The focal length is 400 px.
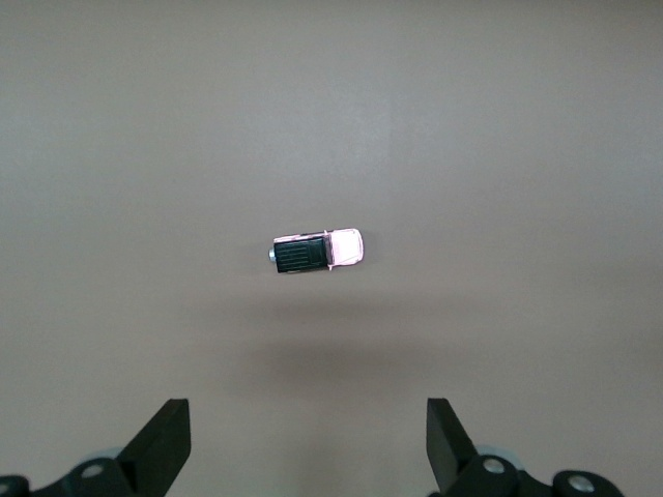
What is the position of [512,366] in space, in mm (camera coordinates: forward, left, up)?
(611, -272, -173)

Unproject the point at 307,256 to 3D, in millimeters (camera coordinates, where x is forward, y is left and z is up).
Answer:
(558, 38, -4)

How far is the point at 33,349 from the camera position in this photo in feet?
2.086

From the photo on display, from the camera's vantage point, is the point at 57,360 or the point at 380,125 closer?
the point at 380,125

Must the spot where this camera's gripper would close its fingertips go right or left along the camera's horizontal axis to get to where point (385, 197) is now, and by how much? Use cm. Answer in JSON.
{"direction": "right", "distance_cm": 8.5}

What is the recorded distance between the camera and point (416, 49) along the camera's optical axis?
0.558m

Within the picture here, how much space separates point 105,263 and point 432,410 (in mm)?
610

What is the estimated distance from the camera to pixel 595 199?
57.5 centimetres

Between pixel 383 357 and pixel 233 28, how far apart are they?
529 millimetres

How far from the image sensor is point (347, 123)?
575 millimetres

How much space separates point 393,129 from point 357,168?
7.4 centimetres

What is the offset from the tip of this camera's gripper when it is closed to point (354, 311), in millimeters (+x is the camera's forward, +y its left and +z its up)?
(445, -41, -26)

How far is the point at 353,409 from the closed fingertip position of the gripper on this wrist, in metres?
0.501

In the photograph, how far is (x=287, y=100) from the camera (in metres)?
0.573

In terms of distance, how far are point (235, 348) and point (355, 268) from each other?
22.5 centimetres

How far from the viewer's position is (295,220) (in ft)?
1.953

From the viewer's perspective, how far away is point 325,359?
62.1 centimetres

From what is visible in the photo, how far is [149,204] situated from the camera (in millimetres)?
600

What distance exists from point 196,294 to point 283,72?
0.352m

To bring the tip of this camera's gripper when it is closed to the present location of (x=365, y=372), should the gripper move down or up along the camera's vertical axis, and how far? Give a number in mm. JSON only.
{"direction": "down", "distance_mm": 122}

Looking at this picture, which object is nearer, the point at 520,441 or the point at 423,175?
the point at 423,175

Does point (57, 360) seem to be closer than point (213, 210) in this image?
No

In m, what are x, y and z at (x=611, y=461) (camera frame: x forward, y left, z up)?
(0.624, -0.434, -0.327)

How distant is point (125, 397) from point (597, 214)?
30.50 inches

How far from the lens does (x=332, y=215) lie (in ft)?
1.945
